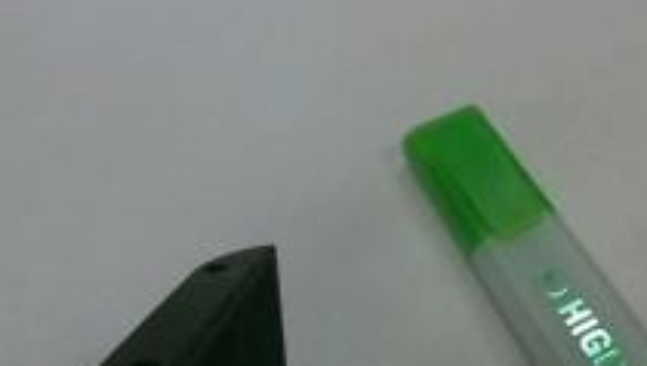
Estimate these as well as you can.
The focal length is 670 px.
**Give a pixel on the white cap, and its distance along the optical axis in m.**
Not found

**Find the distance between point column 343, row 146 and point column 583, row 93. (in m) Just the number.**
0.076

